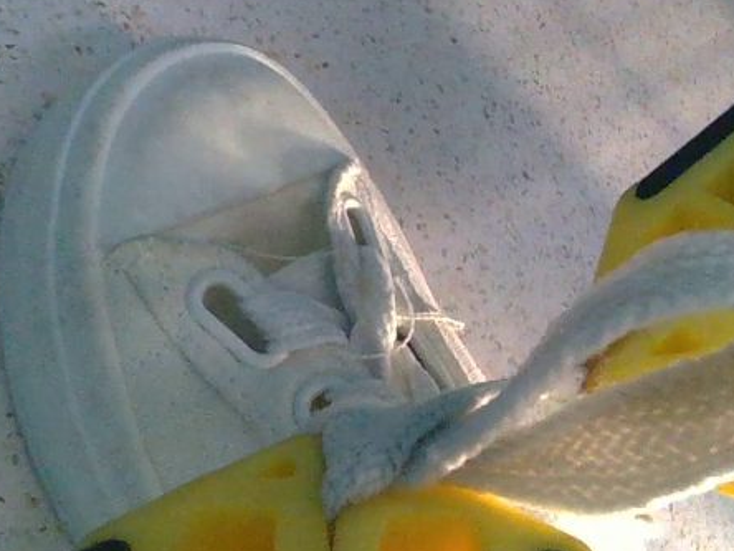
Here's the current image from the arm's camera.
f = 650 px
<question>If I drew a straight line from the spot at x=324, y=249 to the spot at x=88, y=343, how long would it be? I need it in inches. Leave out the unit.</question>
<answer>2.1</answer>
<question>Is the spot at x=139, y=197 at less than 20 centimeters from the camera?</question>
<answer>Yes.</answer>
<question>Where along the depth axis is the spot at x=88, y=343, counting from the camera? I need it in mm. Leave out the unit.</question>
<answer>120</answer>
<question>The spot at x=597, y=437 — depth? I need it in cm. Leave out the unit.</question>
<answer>7.1</answer>
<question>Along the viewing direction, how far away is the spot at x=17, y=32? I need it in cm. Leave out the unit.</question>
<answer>17.1</answer>
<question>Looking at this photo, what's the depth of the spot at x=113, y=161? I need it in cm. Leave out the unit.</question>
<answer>12.7</answer>
